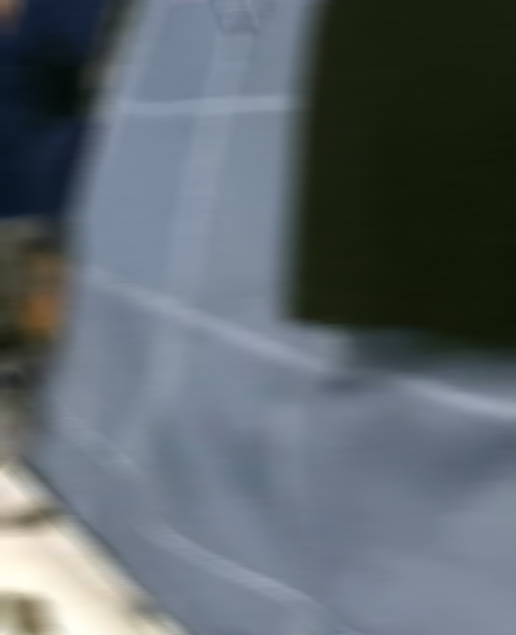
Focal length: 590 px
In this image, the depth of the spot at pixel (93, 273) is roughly 413 mm.
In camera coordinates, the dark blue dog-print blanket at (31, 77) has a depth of 420 mm.
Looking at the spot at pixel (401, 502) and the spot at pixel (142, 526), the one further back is the spot at pixel (142, 526).
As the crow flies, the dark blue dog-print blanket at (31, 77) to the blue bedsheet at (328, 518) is 387 mm.
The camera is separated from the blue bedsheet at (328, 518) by 246 mm.
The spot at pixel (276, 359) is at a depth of 279 mm.
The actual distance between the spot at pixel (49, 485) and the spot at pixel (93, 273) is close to 194 mm.
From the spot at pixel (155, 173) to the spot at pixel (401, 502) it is 260 mm.
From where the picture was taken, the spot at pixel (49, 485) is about 473 mm away.
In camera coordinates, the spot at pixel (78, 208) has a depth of 440 mm.
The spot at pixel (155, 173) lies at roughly 378 mm from the camera.
